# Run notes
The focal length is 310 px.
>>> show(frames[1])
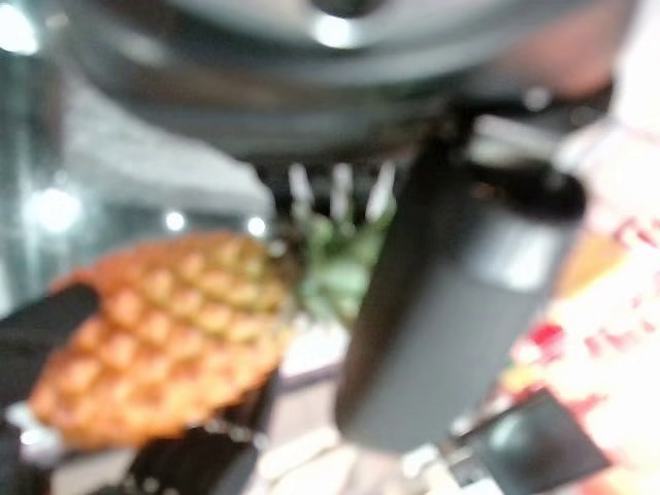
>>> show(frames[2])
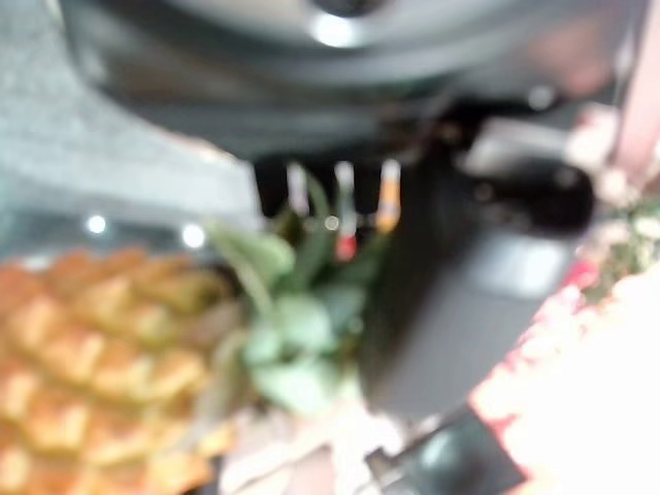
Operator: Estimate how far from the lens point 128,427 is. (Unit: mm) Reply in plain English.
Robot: About 72 millimeters.
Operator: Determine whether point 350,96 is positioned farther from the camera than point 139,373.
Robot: No.
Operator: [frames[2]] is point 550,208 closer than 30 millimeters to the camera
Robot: No.
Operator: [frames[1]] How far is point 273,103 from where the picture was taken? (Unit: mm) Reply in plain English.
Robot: I'd estimate 55 millimeters.
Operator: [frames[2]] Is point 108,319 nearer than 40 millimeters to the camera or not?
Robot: No.
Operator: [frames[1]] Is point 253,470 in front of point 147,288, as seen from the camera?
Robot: No.
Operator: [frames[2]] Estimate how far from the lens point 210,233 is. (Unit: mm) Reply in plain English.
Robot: It's 72 millimeters away.
